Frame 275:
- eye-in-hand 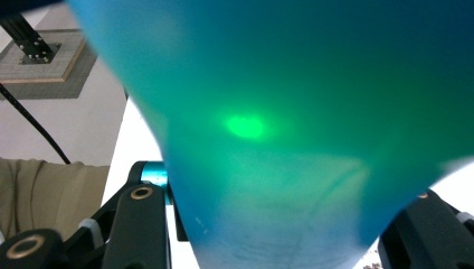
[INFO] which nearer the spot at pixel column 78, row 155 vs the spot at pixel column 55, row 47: spot at pixel column 78, row 155
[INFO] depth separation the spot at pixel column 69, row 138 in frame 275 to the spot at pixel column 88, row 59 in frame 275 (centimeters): 32.3
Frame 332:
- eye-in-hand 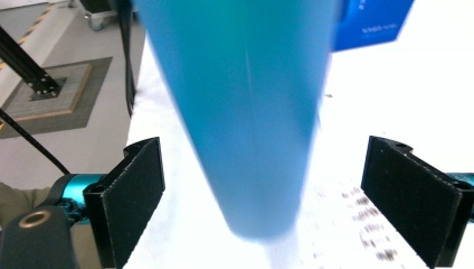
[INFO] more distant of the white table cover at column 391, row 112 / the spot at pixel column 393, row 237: white table cover at column 391, row 112
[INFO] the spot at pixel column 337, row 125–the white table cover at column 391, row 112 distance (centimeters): 6.6
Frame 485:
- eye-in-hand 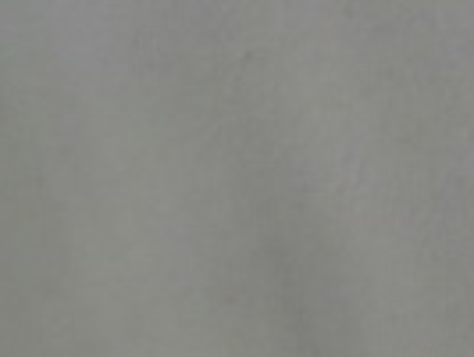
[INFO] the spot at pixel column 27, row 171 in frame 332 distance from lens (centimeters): 118.3
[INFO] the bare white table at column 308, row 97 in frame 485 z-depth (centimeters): 22.3
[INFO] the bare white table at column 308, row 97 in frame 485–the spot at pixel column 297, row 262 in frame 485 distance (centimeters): 4.7
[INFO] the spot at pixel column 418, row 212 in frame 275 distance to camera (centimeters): 6.7
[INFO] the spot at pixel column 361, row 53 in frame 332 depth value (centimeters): 34.9
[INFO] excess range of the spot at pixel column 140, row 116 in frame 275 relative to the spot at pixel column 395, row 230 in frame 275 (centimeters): 22.0
